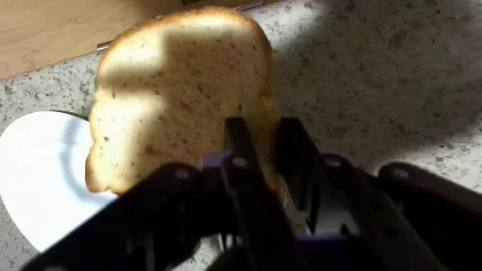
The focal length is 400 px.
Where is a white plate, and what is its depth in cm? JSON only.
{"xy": [49, 200], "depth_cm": 46.4}
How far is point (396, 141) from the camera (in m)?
0.303
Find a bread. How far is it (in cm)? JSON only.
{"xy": [183, 78], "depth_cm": 17.9}
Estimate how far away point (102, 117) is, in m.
0.191
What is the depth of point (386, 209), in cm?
9.6
